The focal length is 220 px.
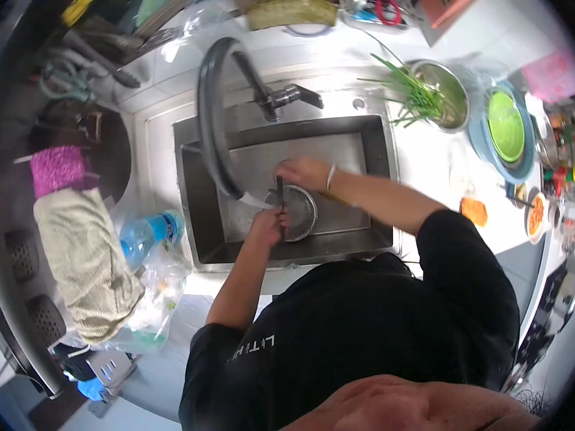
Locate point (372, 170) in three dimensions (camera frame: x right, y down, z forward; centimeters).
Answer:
(29.9, -15.6, 72.5)

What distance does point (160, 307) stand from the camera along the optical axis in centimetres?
47.1

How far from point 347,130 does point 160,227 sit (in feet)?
2.111

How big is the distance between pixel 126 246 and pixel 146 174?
0.273 metres

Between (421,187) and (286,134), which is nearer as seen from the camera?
(421,187)

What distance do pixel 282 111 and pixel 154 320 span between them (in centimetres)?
64.0

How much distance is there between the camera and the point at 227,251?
78.3 cm

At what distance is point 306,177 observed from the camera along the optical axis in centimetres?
47.1

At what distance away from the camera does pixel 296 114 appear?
52.4cm

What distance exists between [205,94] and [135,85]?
0.347 meters

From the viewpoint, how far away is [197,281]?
2.085 ft

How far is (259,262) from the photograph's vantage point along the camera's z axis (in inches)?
18.19

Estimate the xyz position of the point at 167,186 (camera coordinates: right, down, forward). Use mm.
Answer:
(-351, -85, 576)

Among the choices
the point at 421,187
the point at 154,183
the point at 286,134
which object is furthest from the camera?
the point at 286,134

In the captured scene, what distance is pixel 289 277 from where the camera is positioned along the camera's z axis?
0.585 metres

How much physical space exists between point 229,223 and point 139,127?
1.521 ft

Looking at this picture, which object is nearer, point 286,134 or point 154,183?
point 154,183

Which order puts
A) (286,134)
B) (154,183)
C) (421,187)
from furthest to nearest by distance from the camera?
(286,134), (154,183), (421,187)

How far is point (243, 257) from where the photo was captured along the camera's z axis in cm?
46.0

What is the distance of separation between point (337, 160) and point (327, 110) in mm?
235

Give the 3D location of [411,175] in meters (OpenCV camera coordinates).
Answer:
(0.322, -0.101, 0.505)

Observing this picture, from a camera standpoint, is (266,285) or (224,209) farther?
(224,209)

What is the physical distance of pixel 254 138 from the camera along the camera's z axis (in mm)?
706
